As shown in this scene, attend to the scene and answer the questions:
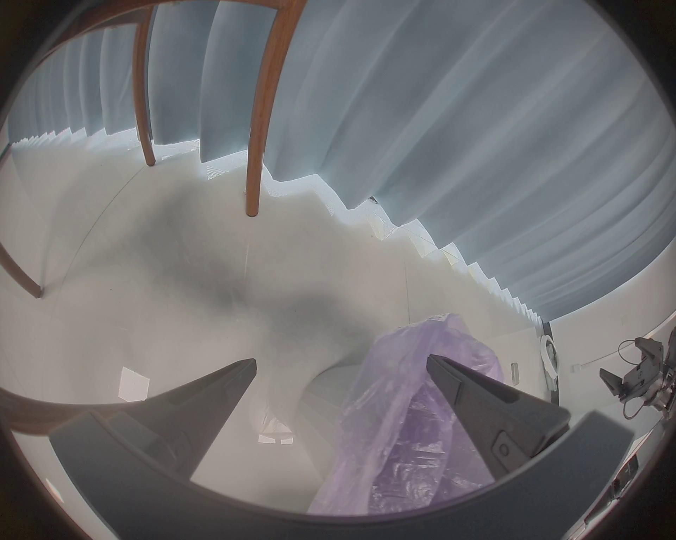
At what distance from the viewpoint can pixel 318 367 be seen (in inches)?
12.23

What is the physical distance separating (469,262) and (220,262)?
84.2 centimetres

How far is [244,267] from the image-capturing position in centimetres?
33.1

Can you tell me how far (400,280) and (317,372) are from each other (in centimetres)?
33.6

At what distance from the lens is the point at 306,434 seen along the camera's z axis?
245mm

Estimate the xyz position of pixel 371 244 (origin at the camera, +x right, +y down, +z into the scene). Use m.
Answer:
(0.099, -0.077, 0.521)

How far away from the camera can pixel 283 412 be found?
9.82 inches

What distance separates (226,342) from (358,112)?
1.662 ft

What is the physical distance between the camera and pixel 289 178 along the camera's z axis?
17.29 inches

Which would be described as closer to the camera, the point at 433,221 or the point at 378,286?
the point at 378,286

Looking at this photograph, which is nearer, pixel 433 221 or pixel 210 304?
pixel 210 304

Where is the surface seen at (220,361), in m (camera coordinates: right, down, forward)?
(-0.188, 0.146, 0.244)

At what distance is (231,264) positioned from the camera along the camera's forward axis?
322 mm

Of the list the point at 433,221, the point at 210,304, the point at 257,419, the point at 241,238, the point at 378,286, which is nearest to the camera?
the point at 257,419

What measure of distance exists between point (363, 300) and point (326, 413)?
253mm

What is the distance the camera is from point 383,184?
47.9 centimetres

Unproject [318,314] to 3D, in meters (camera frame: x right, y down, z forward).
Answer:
(-0.038, 0.088, 0.359)

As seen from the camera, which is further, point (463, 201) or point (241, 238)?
point (463, 201)

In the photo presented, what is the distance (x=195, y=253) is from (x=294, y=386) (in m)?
0.306

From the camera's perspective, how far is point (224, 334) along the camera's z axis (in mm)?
265

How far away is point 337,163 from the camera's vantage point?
1.335 ft

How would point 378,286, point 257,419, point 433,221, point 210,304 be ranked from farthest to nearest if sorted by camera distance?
point 433,221
point 378,286
point 210,304
point 257,419

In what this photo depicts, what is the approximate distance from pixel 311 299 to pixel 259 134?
0.984 ft
